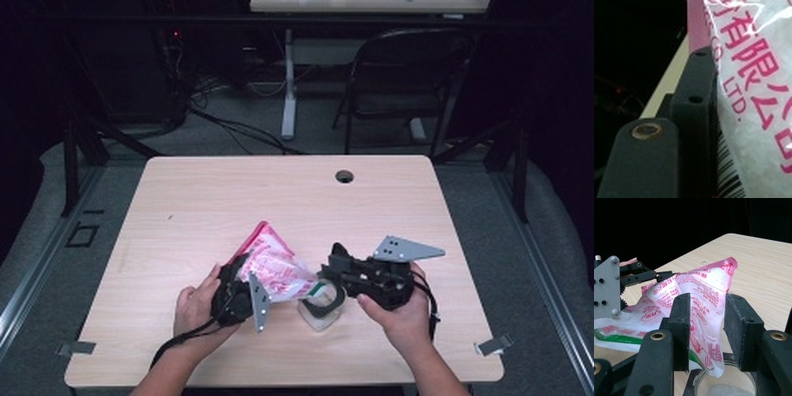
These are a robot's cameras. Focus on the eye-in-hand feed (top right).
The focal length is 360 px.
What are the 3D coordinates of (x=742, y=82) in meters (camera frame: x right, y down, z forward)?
(0.012, -0.004, 0.085)

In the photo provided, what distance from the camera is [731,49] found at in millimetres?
90

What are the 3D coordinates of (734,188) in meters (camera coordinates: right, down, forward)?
(0.009, 0.019, 0.078)

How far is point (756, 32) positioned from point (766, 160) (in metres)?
0.032

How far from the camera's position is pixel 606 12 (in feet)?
5.351

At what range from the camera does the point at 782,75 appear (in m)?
0.081

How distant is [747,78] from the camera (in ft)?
0.279

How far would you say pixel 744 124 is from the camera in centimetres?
8.1

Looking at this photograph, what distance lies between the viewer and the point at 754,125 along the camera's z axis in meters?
0.079

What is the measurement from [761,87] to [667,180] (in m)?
0.034

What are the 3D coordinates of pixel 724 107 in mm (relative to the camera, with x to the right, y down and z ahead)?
(8, 2, 86)

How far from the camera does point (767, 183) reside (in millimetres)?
75

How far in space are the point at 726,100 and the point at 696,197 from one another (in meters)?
0.023

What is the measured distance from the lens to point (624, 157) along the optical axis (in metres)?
0.064

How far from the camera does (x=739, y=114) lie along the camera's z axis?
0.082 metres
